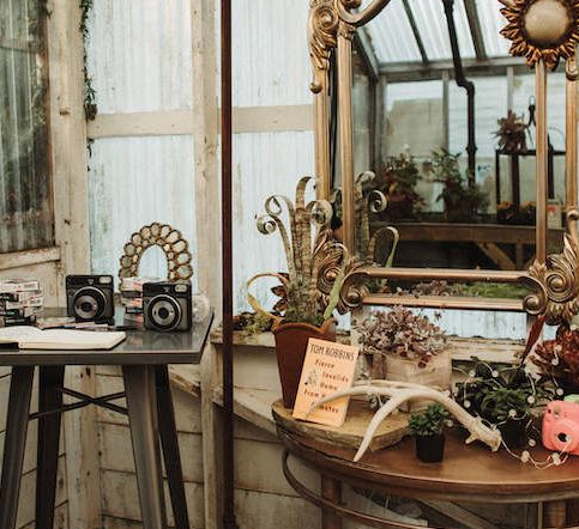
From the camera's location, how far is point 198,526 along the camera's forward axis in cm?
279

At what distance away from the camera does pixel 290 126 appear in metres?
2.50

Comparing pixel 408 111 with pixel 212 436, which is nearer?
pixel 408 111

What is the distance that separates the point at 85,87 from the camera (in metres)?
2.82

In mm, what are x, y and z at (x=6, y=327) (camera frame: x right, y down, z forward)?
(-755, 167, 2043)

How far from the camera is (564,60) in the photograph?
2.02 m

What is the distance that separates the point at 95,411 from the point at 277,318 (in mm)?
1037

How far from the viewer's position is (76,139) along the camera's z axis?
2.80m

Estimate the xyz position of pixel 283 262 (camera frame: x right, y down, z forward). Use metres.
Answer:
(-0.02, -0.01, 2.55)

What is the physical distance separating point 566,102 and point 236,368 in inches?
56.3

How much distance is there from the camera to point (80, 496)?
115 inches

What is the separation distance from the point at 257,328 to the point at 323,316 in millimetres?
304

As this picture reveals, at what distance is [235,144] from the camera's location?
261cm

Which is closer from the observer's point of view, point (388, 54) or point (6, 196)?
point (388, 54)

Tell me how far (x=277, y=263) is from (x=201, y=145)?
1.63ft

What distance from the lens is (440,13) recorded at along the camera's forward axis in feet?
6.96

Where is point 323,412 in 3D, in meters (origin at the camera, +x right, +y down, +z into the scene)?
(0.09, 0.38, 1.89)

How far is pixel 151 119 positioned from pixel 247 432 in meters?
1.19

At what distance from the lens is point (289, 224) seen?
2.42m

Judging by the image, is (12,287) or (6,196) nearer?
(12,287)

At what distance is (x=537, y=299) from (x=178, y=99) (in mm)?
1459
